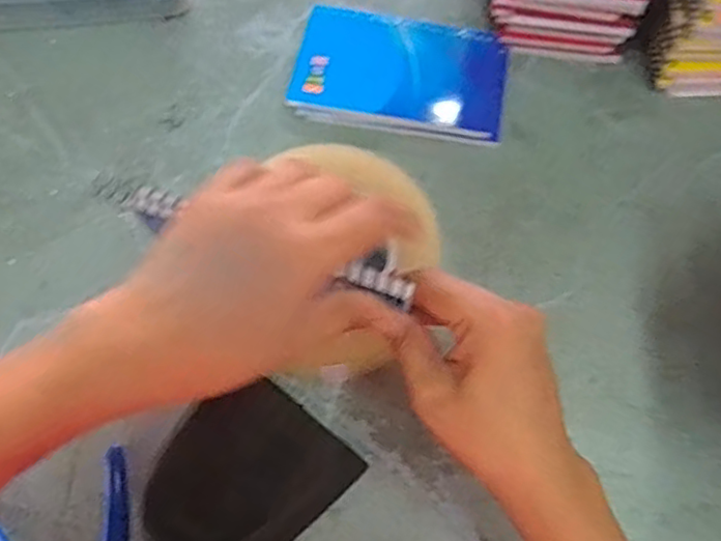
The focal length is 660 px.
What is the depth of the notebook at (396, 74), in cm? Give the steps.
Opposite edges: (295, 58), (506, 88)
True size ≈ 14.5 cm
Apparent size = sqrt((506 - 295)^2 + (88 - 58)^2) = 213 px
Distance = focal length * true size / apparent size = 660 * 14.5 / 213 = 44.9 cm
